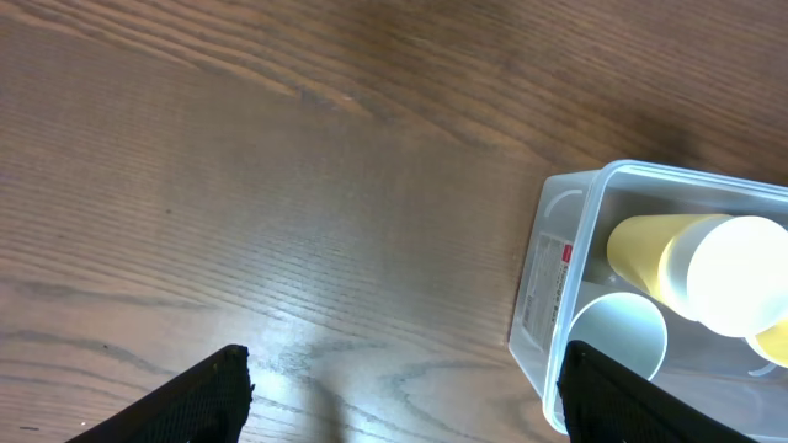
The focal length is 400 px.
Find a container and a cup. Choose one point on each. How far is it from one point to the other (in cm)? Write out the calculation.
Container: pixel (715, 374), depth ≈ 38.5 cm
Cup: pixel (704, 260), depth ≈ 24.4 cm
Offset across the image ≈ 17.4 cm
Depth offset = 38.5 − 24.4 = 14.1 cm
Total distance = √(offset across the image² + depth offset²) = √(17.4² + 14.1²) = 22.4 cm
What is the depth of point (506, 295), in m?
0.35
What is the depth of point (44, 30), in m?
0.29
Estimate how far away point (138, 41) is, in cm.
29.5
